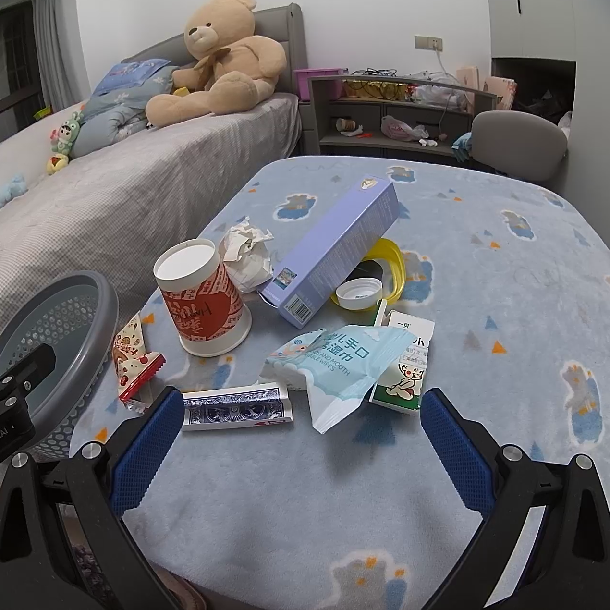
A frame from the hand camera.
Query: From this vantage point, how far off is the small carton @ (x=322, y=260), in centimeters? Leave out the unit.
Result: 23.0
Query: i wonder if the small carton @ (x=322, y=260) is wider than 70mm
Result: No.
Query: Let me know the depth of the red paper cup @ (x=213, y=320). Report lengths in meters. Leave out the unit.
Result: 0.224
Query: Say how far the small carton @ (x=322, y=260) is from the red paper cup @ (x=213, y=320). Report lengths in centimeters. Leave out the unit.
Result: 9.8
